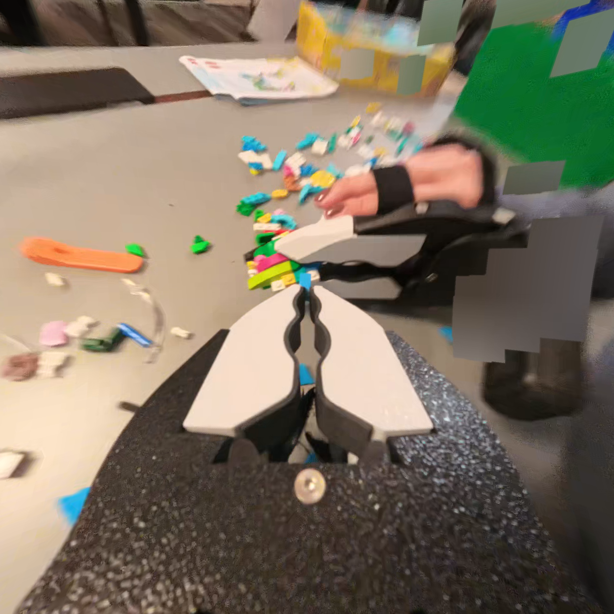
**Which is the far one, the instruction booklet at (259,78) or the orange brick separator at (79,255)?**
The instruction booklet.

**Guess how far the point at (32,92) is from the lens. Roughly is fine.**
296 mm.

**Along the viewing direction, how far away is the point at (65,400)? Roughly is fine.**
147 mm.

